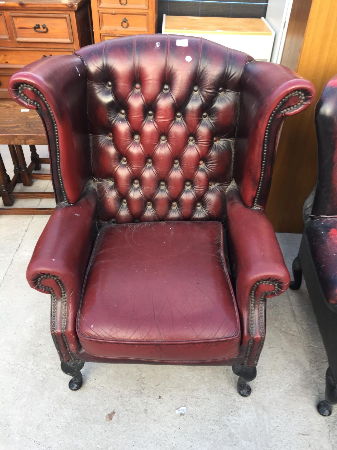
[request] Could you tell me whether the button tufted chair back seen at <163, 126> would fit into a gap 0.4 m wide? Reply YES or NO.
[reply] NO
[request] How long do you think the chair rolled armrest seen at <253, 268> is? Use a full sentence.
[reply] The object referred to as the chair rolled armrest seen at <253, 268> is roughly 0.54 m long.
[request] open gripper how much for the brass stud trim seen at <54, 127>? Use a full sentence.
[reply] For the brass stud trim seen at <54, 127>, the width is 0.01 m.
